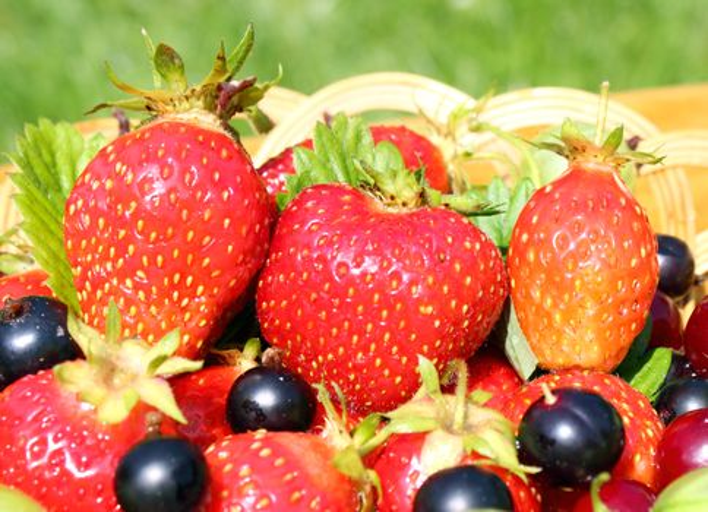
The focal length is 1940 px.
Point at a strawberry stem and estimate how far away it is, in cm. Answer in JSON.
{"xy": [601, 111], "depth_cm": 24.4}
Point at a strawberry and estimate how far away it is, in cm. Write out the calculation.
Location: (173, 212)
Endpoints: (144, 338), (249, 31)
Size in the image = √((249 - 144)² + (338 - 31)²) = 324 px
True size ≈ 3.9 cm
Distance = focal length · true size / size in the image = 1940 · 3.9 / 324 = 23.4 cm
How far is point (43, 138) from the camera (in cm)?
27.4
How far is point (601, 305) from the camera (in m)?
0.235
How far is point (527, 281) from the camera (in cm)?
23.9
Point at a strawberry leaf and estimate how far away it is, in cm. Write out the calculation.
Location: (49, 195)
Endpoints: (47, 120), (59, 299)
Size in the image = √((59 - 47)² + (299 - 120)²) = 179 px
True size ≈ 2.5 cm
Distance = focal length · true size / size in the image = 1940 · 2.5 / 179 = 27.1 cm
